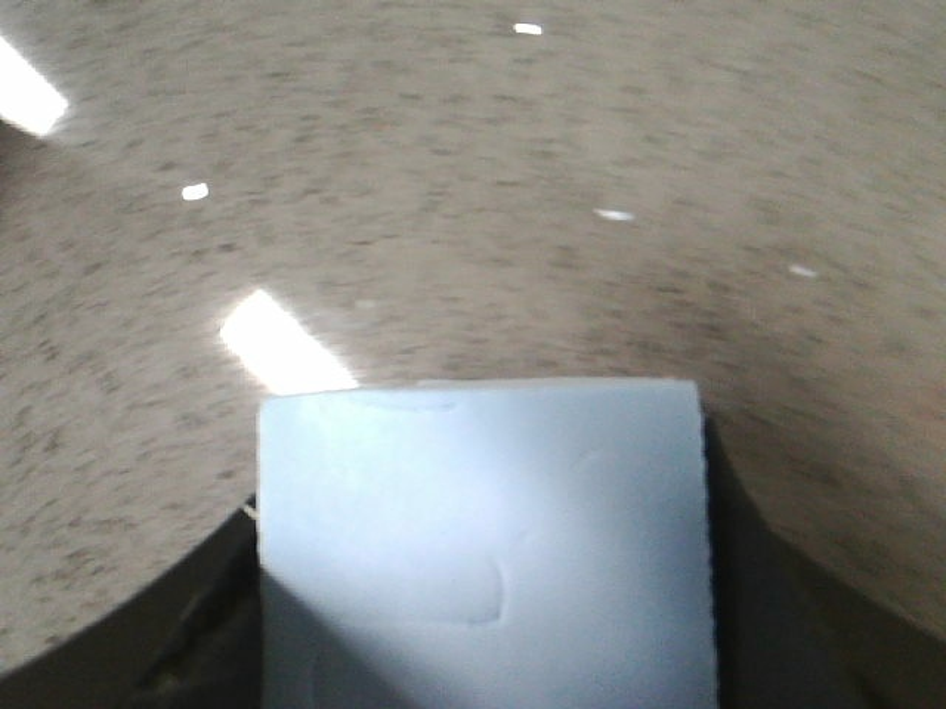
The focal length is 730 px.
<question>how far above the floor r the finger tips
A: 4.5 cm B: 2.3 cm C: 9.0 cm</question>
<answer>C</answer>
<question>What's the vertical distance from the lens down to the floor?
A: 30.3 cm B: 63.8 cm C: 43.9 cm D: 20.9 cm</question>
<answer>D</answer>
